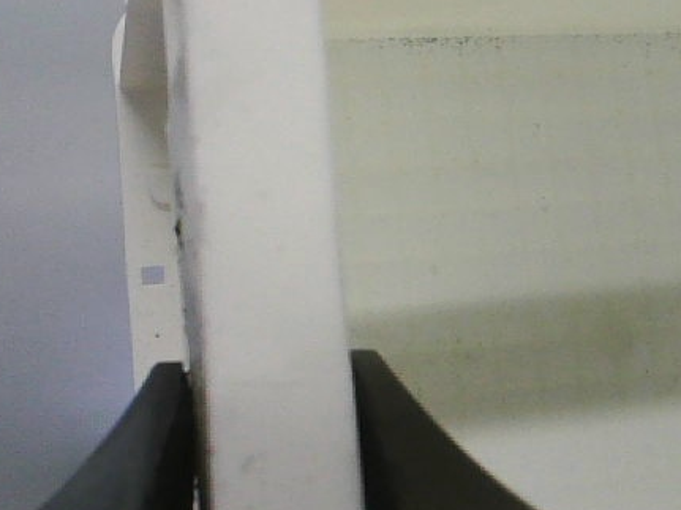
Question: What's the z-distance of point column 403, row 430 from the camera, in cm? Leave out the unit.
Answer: 9.8

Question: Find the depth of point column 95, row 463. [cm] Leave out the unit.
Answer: 8.9

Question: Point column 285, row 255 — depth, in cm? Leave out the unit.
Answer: 8.9

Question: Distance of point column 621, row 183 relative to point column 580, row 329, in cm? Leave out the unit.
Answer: 6.2

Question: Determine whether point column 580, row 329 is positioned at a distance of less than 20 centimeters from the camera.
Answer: No

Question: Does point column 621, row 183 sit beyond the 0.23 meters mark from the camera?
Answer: Yes

